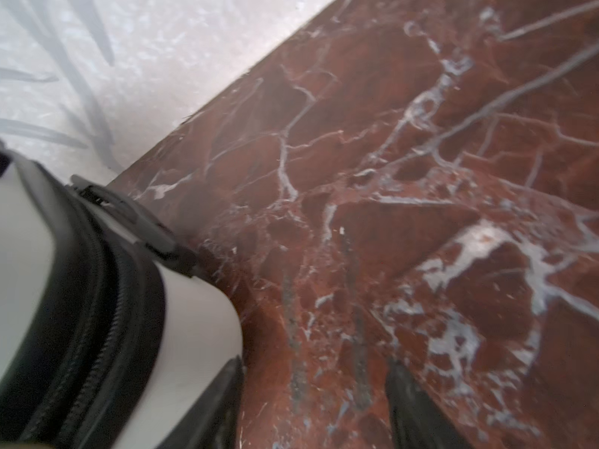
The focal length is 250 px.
Give me the direct distance from point (345,190) to point (412,320). Answer in millimeters. No need to be exact. Number only.

101

Find how much deeper point (157,179) is than point (258,143) in this image. Answer in millimeters. No need to be exact. Number only.

72

Straight-line distance, point (122,64) to point (258,143)? Answer in millimeters. No need to be exact. Number only.

235

